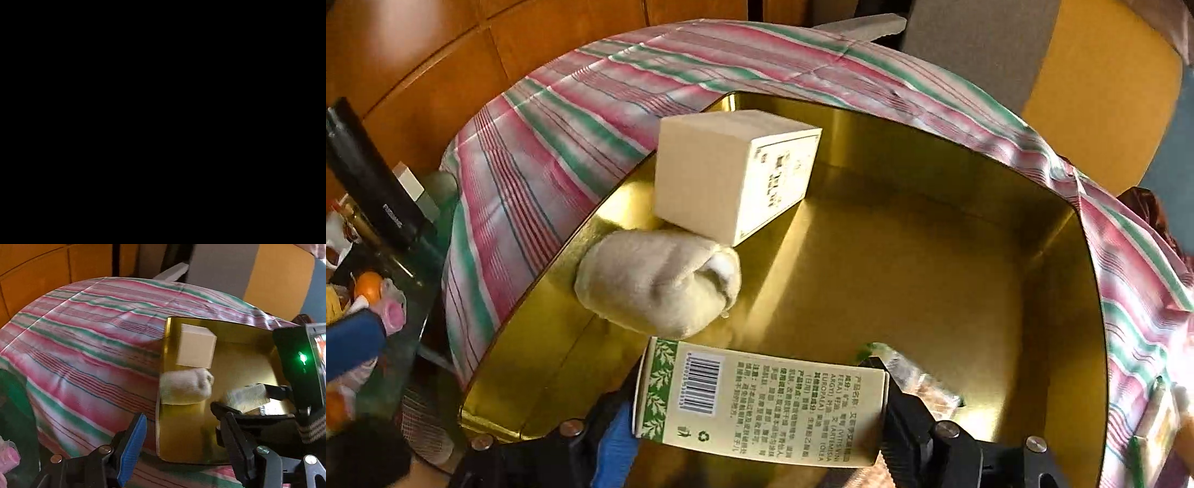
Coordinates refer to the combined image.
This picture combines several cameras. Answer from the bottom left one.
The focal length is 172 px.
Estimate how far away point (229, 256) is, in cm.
81.8
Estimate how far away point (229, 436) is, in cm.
9.4
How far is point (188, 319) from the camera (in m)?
0.34
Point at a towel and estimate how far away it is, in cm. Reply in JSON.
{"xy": [184, 386], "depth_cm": 22.6}
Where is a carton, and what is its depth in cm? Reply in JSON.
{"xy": [245, 397], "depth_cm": 20.1}
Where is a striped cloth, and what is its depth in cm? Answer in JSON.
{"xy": [88, 342], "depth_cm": 31.8}
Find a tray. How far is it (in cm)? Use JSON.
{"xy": [187, 426], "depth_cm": 23.1}
